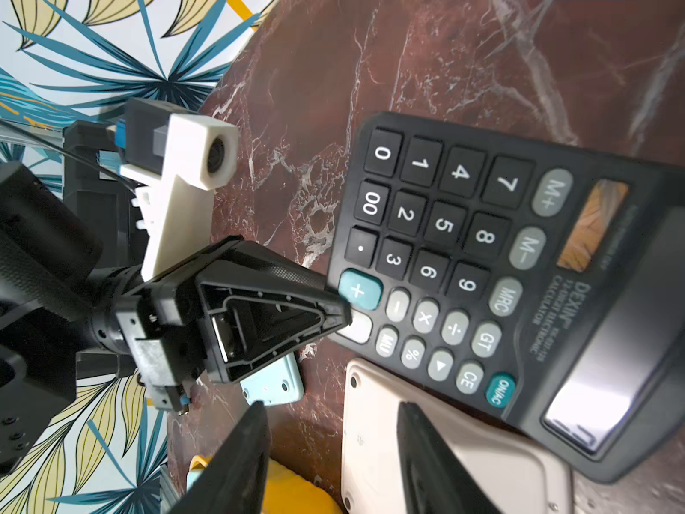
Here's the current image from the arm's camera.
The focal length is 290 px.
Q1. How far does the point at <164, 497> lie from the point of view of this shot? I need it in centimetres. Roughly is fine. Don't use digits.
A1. Sixty-eight centimetres

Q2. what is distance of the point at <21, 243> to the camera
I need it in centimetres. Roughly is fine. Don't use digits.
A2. Fourteen centimetres

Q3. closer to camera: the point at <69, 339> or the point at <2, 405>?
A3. The point at <2, 405>

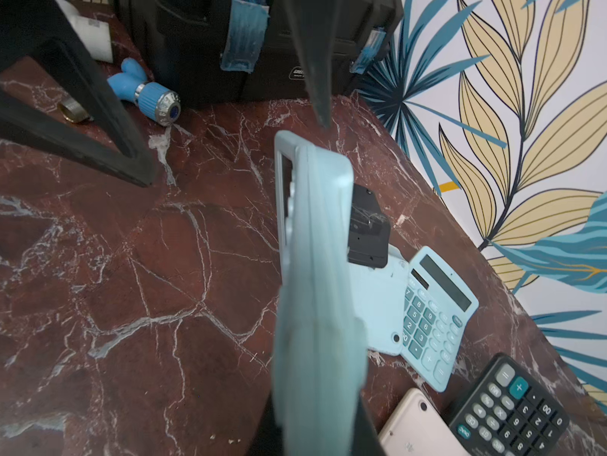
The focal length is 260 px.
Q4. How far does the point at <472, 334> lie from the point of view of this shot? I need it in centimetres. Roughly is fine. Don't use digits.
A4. Forty centimetres

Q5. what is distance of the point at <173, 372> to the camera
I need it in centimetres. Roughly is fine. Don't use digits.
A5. Twenty-two centimetres

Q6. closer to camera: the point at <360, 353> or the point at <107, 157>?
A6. The point at <360, 353>

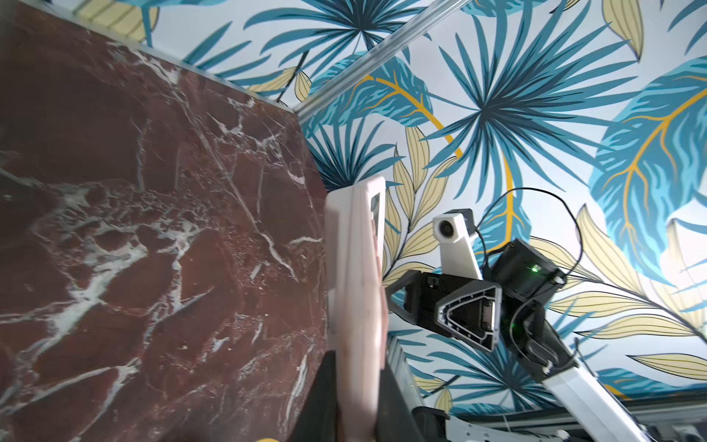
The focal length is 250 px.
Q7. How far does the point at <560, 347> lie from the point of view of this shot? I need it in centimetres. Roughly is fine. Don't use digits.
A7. Thirty-two centimetres

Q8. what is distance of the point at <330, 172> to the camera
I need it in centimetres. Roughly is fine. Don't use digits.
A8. Seventy-nine centimetres

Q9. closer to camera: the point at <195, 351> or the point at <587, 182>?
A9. The point at <195, 351>

